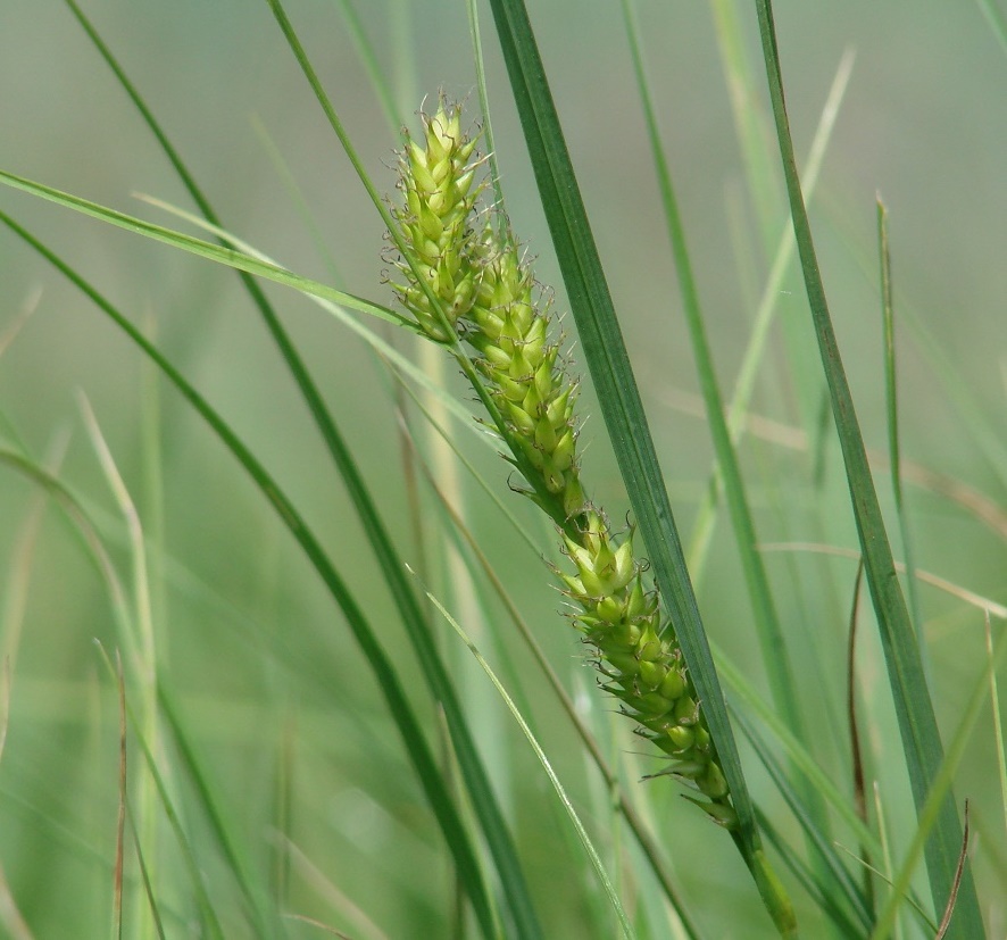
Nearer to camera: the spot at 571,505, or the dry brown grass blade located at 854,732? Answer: The spot at 571,505
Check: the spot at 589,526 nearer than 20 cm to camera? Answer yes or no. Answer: Yes
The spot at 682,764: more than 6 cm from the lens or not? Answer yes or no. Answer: Yes
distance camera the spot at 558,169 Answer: Roughly 9.0 cm
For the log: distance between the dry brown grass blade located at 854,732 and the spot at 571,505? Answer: Roughly 3.8 cm
